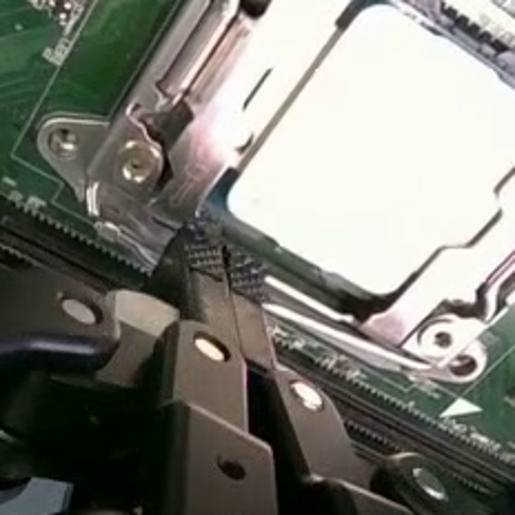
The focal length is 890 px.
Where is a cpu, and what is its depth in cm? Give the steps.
Position in the image: (405, 154)
Edges: (321, 267), (456, 48)
Apparent size = sqrt((456 - 321)**2 + (267 - 48)**2) = 257 px
Actual size ~ 4.3 cm
Depth = focal length * actual size / apparent size = 890 * 4.3 / 257 = 14.9 cm
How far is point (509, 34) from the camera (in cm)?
13.9
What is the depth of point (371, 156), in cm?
14.8
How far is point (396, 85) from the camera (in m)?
0.14
